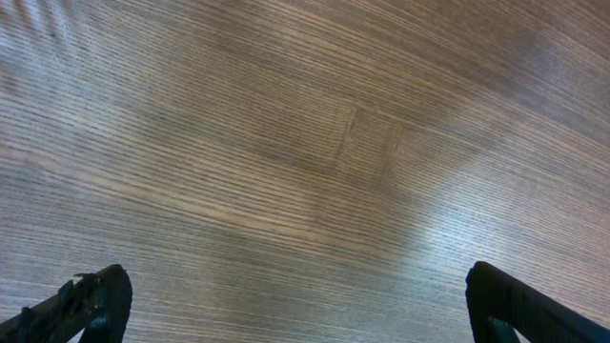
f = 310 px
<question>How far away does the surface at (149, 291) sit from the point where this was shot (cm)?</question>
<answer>Approximately 18.2 cm.</answer>
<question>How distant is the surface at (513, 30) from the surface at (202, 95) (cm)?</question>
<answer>Approximately 23.2 cm.</answer>
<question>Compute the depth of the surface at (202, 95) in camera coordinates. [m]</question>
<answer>Approximately 0.180 m.</answer>
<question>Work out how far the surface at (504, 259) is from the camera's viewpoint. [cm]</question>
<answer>Approximately 24.8 cm.</answer>
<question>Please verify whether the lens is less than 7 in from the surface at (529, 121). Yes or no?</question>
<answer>No.</answer>
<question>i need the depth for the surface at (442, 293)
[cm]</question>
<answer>Approximately 23.5 cm.</answer>
